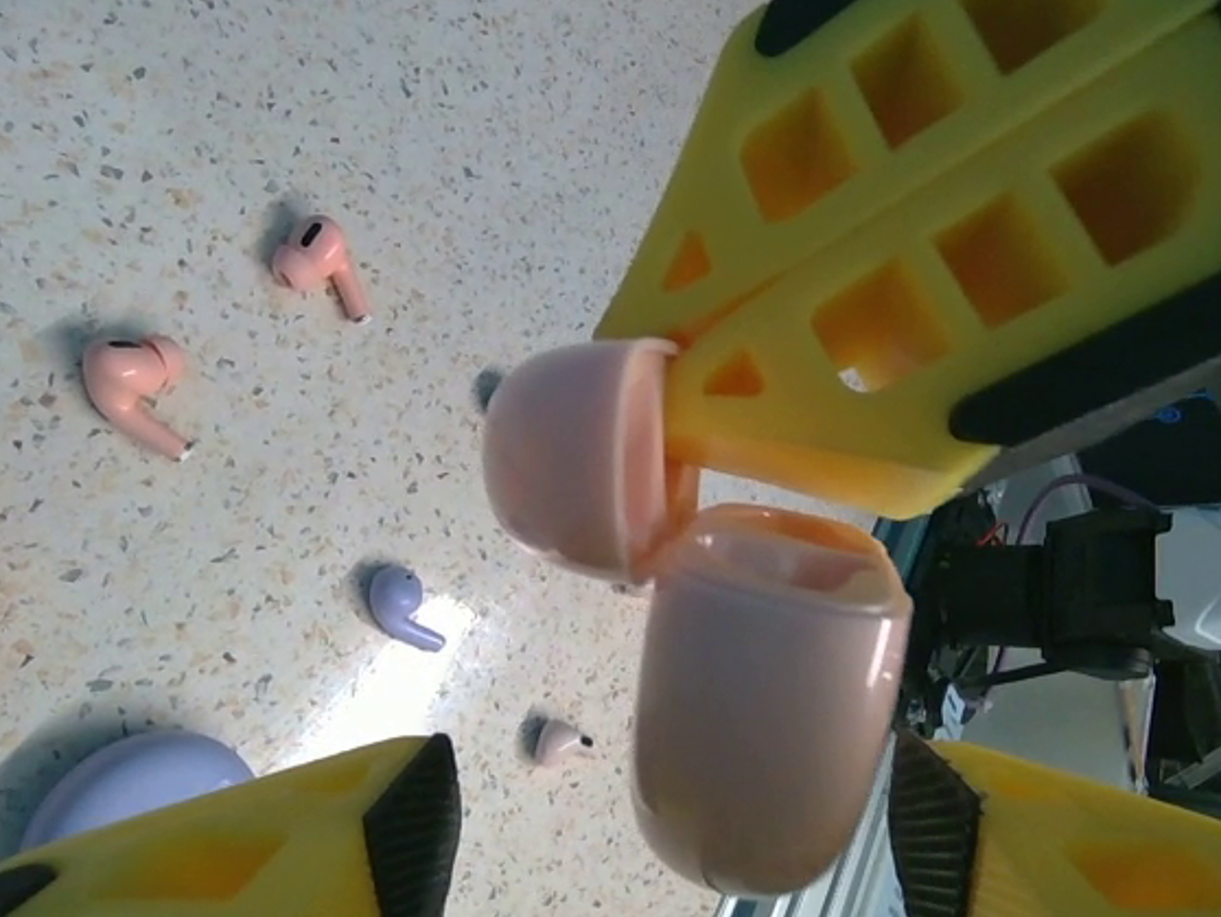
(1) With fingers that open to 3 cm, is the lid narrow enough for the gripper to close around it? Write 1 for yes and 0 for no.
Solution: 1
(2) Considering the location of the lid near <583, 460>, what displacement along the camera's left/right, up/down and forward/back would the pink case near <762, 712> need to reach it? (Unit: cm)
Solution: Left 1.3 cm / up 1.8 cm / forward 0.2 cm.
